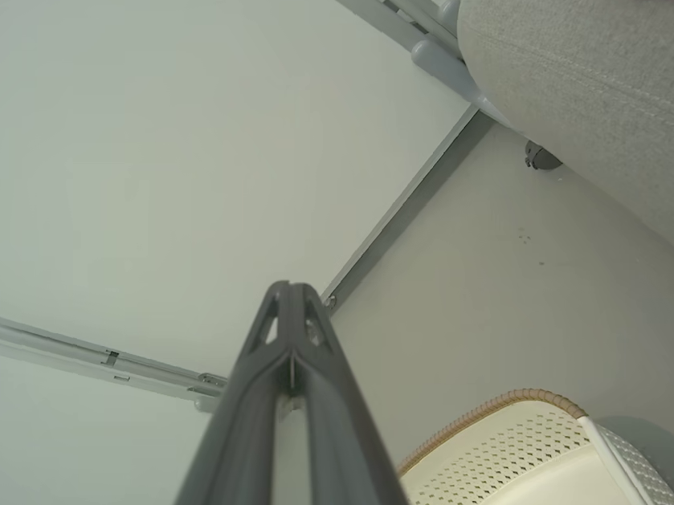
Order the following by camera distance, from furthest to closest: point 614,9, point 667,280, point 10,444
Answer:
point 10,444 → point 667,280 → point 614,9

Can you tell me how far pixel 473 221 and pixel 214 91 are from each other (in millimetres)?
525

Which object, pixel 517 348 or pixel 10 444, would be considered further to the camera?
pixel 10 444

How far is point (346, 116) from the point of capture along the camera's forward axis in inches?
29.49

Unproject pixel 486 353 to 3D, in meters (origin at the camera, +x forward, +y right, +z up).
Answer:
(0.647, 0.228, -0.157)

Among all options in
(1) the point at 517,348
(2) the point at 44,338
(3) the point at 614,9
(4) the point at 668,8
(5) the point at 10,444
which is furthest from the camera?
(2) the point at 44,338

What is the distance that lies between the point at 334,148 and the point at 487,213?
304 millimetres

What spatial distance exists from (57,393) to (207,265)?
0.450 m

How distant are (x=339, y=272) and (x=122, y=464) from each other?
649mm

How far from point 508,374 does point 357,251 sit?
16.83 inches

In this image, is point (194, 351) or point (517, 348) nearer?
point (517, 348)

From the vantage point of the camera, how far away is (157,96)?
2.163 ft

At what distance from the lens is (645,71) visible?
23.1 cm

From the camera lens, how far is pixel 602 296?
54.2 centimetres

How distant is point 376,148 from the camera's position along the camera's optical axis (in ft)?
2.614

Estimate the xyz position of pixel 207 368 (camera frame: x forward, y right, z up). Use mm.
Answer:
(1088, -370, -333)

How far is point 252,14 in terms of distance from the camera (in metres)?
0.623

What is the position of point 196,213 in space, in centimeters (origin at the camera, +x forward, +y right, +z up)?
(80.3, -29.6, 8.4)

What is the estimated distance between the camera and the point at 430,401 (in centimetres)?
70.1

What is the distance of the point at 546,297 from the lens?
602 mm

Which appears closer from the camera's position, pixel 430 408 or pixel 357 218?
pixel 430 408

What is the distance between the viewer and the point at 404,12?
2.198 ft

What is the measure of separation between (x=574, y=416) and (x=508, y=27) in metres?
0.329
